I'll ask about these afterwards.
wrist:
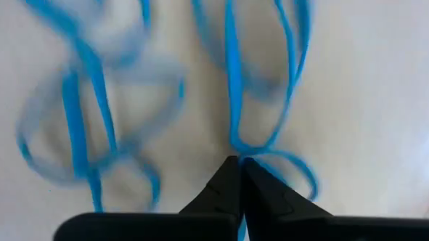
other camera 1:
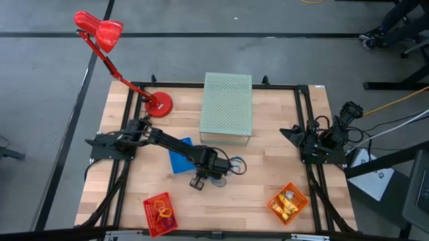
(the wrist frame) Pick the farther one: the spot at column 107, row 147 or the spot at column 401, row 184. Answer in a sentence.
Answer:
The farther one is the spot at column 401, row 184.
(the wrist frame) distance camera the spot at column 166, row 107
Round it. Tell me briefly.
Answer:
Depth: 11 cm.
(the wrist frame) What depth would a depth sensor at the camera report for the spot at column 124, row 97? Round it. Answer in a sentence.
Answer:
It's about 11 cm away.
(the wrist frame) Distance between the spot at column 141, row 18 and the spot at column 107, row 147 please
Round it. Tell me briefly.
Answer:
Just about 6 cm.
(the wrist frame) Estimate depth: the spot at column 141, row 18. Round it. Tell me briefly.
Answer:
Roughly 10 cm.
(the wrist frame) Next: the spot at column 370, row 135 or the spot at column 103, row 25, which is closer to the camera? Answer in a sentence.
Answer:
The spot at column 103, row 25 is closer to the camera.
